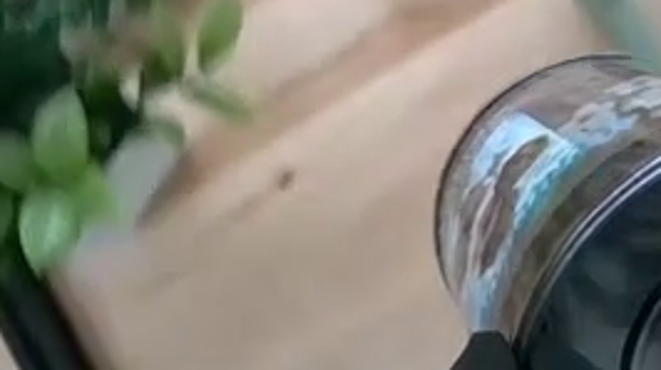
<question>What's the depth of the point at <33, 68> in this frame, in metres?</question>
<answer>0.267 metres</answer>
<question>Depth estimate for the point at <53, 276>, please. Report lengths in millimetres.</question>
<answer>379 millimetres</answer>
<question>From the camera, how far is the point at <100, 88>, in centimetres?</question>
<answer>28.1 centimetres</answer>
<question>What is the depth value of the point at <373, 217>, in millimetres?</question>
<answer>351 millimetres</answer>
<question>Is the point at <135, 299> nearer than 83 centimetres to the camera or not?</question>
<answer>yep</answer>
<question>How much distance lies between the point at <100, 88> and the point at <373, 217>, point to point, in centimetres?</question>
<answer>12.6 centimetres</answer>
